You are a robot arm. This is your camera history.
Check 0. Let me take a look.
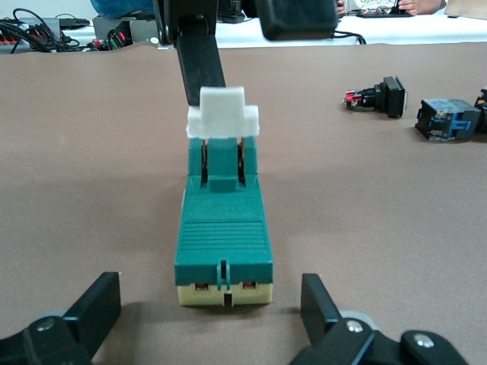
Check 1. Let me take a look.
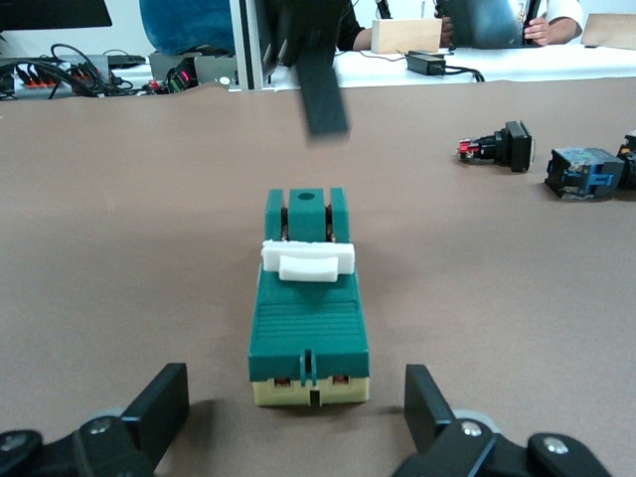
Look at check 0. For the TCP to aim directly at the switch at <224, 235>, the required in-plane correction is 1 cm to the right and 3 cm up.
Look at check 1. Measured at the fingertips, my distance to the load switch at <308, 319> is 4 cm.
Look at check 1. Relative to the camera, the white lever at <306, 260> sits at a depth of 16 cm.
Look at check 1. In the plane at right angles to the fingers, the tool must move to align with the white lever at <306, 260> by 0 cm to the right and 6 cm up.
